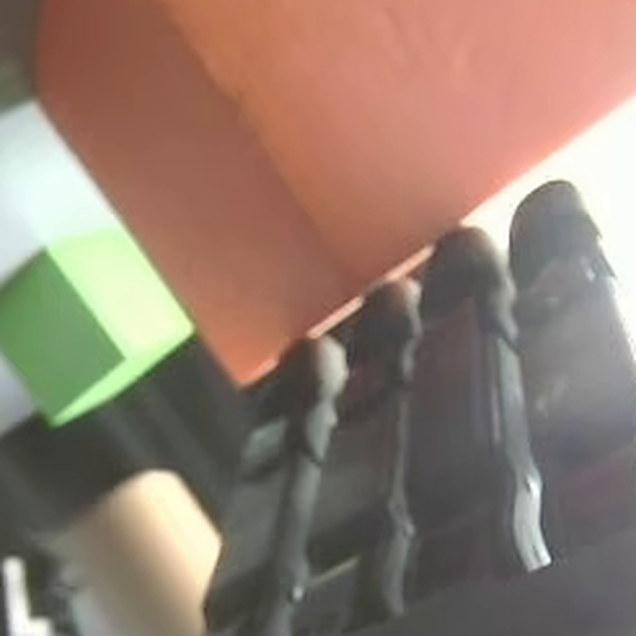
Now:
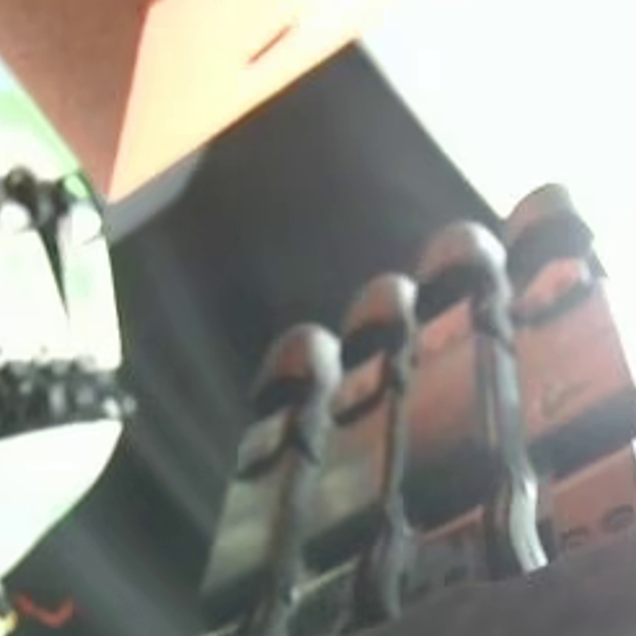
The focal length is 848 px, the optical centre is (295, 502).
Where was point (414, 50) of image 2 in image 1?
hidden
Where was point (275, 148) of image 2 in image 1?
hidden
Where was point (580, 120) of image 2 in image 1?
[624, 240]
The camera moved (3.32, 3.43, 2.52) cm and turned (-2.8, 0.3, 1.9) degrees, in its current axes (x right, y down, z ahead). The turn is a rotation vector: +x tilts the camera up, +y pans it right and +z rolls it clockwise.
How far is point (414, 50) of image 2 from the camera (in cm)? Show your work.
Match in image 1: hidden, so can't triangulate
Estimated depth ≈ 61.8 cm
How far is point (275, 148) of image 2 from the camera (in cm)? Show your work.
Match in image 1: hidden, so can't triangulate
Estimated depth ≈ 76.1 cm
